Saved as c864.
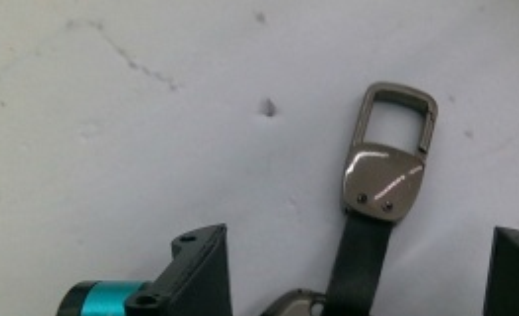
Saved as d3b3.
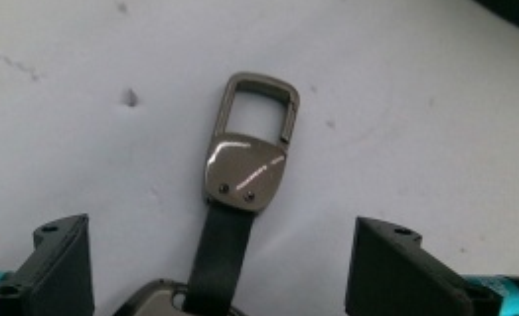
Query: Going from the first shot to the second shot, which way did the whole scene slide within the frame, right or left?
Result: Left
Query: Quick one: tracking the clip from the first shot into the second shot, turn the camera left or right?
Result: Left
